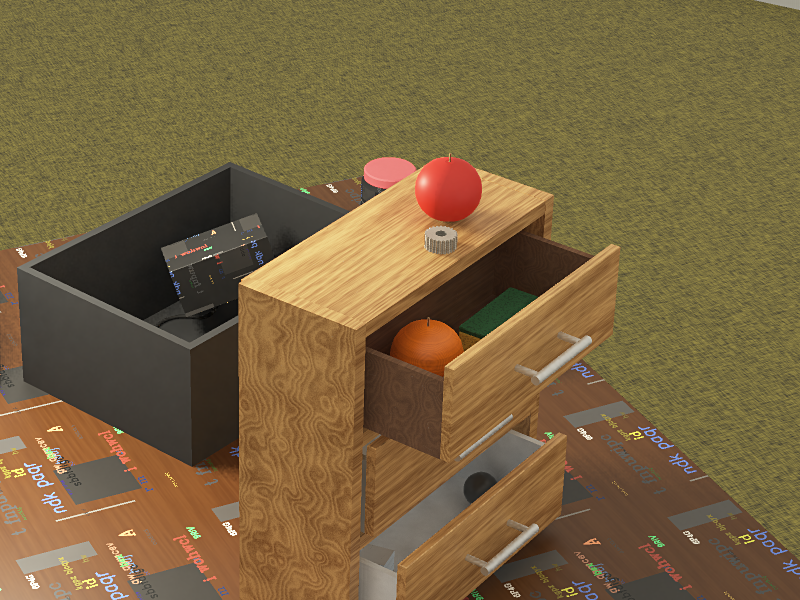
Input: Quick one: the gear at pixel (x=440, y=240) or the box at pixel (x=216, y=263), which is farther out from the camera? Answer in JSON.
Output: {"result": "box"}
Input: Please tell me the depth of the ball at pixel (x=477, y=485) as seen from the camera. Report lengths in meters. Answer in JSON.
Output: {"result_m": 2.80}
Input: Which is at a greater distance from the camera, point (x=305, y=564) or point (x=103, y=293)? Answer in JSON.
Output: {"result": "point (x=103, y=293)"}
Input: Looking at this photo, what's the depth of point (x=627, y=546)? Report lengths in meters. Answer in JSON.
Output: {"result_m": 2.80}
